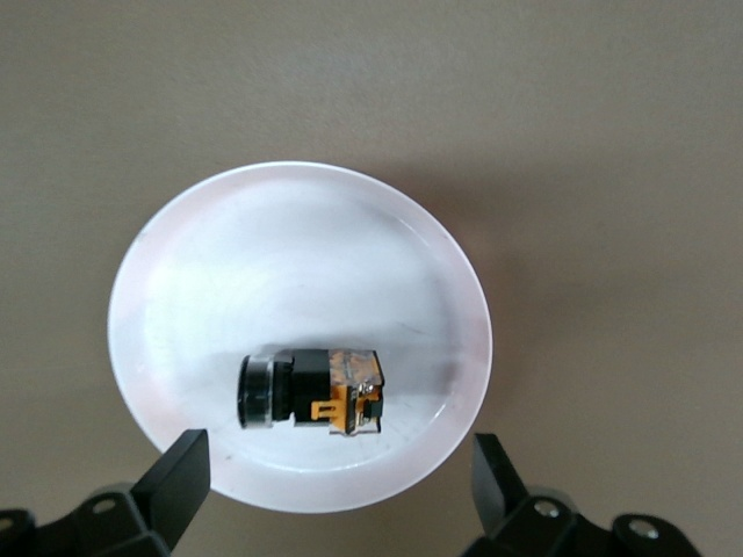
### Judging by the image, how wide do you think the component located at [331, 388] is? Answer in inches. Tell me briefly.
I'd put it at 1.5 in.

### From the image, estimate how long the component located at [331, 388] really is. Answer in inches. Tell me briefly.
2.5 in, roughly.

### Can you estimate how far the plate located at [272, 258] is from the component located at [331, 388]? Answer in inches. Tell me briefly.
It's about 2.8 in.

